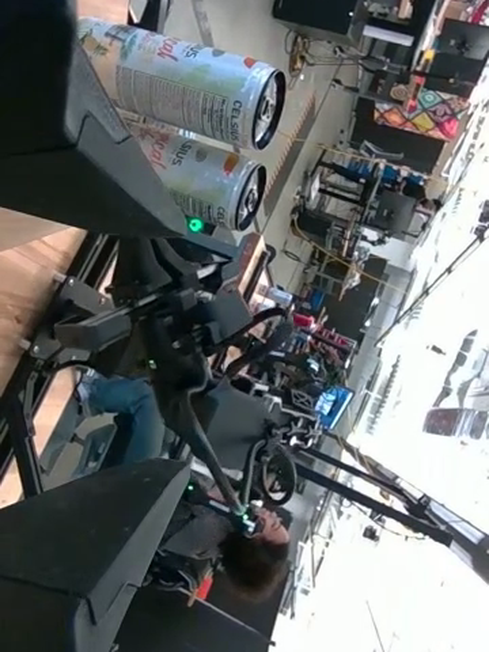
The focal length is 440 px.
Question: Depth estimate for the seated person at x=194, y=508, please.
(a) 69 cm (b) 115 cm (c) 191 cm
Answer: c

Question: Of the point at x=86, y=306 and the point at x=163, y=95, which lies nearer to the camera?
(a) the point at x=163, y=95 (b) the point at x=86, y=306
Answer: a

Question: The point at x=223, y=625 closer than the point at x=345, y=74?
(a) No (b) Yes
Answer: b

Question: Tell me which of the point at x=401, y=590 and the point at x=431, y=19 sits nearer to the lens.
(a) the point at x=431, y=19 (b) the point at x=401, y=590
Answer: a

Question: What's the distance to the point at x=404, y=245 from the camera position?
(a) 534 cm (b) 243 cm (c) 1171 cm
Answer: a

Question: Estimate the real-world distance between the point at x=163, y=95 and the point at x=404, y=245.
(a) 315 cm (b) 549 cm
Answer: b

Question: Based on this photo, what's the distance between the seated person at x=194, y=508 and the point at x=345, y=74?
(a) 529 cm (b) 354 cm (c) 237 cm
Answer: a

